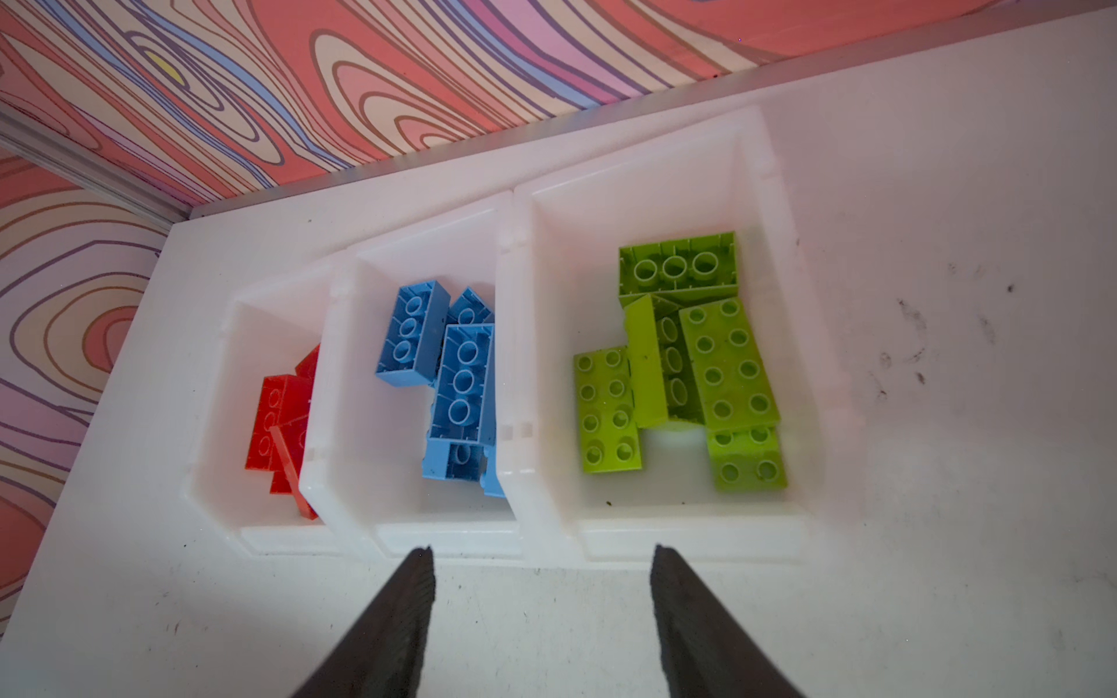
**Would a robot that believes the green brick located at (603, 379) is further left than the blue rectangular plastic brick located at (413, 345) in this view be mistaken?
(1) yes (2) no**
(1)

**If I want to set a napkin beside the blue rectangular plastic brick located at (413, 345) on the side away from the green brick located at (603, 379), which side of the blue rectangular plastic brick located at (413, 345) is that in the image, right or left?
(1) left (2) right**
(1)

